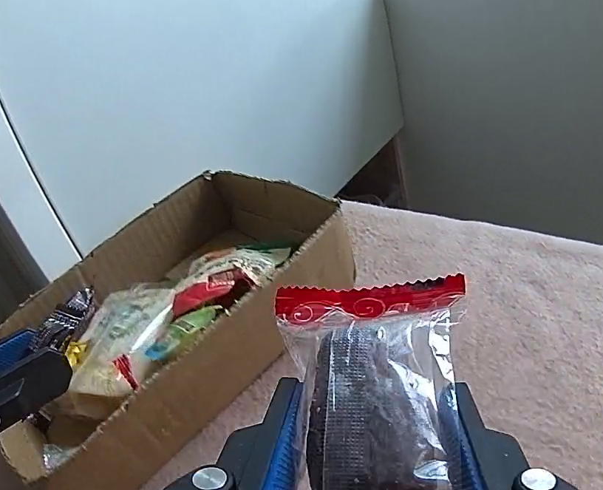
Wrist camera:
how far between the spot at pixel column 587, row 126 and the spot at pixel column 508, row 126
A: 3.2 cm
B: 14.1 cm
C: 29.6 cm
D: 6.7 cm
B

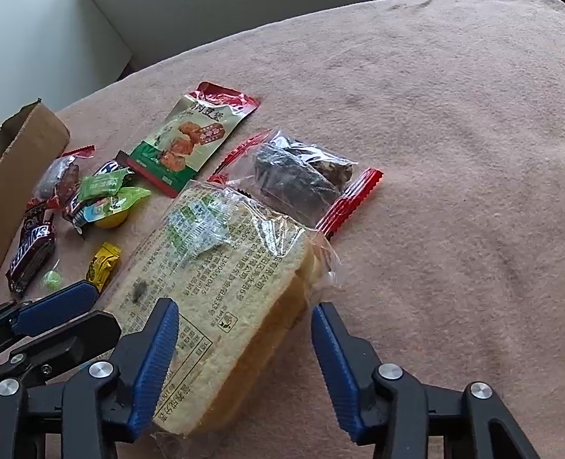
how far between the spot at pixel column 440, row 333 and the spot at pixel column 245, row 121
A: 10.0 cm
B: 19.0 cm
B

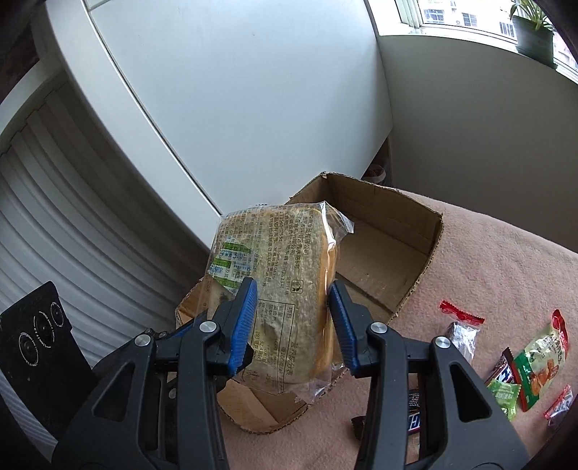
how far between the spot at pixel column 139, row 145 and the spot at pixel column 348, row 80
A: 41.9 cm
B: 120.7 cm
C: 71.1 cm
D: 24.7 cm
A

